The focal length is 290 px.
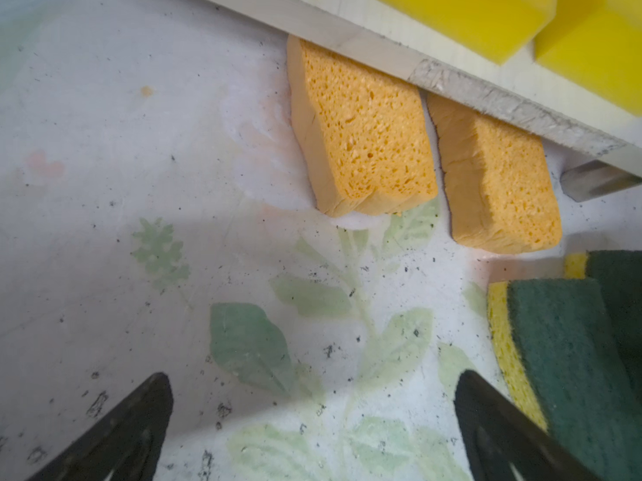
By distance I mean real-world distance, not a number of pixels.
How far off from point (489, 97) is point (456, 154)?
0.152 ft

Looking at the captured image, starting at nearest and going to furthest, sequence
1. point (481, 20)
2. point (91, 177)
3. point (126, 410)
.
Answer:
point (126, 410)
point (481, 20)
point (91, 177)

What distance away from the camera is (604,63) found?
0.440 ft

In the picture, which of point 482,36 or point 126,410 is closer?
point 126,410

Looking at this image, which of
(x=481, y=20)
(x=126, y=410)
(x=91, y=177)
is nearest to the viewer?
(x=126, y=410)

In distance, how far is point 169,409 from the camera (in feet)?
0.317

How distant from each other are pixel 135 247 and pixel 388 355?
0.139 metres

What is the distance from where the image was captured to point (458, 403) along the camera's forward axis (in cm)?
10.0

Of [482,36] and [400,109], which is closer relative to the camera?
[482,36]

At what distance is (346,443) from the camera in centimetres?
15.1

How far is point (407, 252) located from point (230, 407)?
0.121 m

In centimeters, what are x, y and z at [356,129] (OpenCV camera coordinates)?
(1.8, -5.2, 14.4)

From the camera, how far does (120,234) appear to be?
139 millimetres

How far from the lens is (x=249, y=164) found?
16.2 centimetres

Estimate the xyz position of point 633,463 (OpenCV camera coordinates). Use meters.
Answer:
(0.167, 0.111, 0.168)

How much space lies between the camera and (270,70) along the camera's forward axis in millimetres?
176

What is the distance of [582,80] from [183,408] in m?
0.240

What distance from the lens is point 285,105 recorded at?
0.174 m

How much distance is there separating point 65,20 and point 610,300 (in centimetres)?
34.8

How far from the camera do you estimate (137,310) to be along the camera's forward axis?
0.446 ft

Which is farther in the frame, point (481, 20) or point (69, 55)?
point (69, 55)

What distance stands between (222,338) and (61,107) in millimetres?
134

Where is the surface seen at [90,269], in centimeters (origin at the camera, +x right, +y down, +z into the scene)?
(-10.6, 1.2, 13.3)
